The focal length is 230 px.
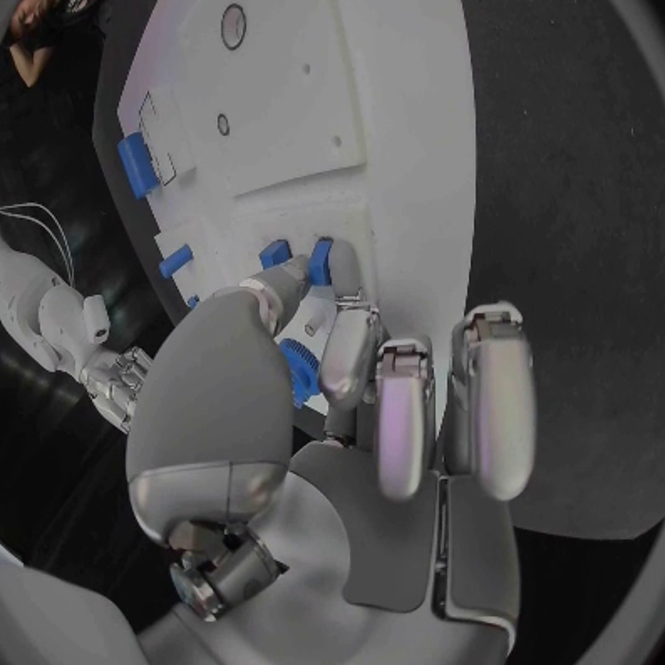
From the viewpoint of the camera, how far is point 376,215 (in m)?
0.11

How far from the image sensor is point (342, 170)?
0.346ft

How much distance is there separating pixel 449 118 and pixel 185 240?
26.6cm

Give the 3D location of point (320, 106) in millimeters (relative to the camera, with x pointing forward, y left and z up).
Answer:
(84, 4, 82)

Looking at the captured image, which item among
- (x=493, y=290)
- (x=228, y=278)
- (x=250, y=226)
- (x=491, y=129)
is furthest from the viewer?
(x=228, y=278)

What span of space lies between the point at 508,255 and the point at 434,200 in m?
0.04

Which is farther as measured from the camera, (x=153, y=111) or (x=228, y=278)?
(x=228, y=278)

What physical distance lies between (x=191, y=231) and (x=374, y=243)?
196 millimetres

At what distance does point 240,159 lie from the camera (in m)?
0.12

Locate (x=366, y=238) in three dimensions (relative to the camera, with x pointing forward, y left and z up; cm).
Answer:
(11.6, -1.8, 3.9)

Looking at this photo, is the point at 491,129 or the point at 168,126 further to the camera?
the point at 168,126

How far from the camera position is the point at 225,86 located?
0.315 ft

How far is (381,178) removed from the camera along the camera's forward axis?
0.10 m

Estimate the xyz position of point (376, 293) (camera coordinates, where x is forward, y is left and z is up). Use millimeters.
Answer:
(137, -26, 18)

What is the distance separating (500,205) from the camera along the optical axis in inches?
3.01

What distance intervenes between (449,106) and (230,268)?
209 mm

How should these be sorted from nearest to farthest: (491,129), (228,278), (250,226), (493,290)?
(491,129) → (493,290) → (250,226) → (228,278)

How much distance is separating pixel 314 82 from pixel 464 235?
89 millimetres

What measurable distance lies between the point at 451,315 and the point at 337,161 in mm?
89

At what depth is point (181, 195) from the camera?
0.19m

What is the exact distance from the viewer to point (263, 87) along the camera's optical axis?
0.09m

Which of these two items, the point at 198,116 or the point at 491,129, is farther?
the point at 198,116

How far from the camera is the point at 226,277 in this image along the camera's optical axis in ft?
0.73
